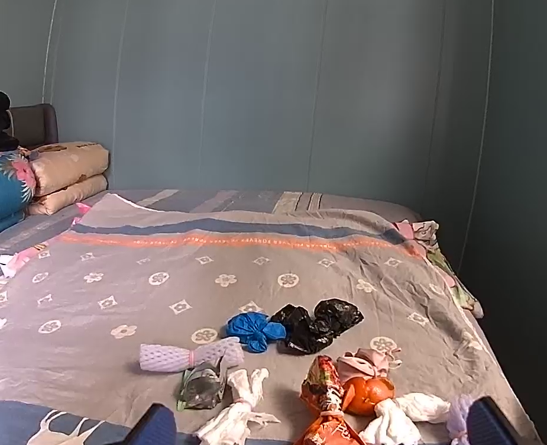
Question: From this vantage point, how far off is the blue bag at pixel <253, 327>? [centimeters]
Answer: 54.8

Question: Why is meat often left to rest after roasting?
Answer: To keep its juices in

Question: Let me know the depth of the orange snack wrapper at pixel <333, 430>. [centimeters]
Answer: 31.6

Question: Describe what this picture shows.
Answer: Several crumpled and knotted bags and wrappers in various colours lie on a patterned grey sheet over a bed, with a plain blue-grey wall behind.

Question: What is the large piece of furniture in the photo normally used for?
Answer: Sleeping or resting

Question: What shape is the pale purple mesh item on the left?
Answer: Long, like a tube

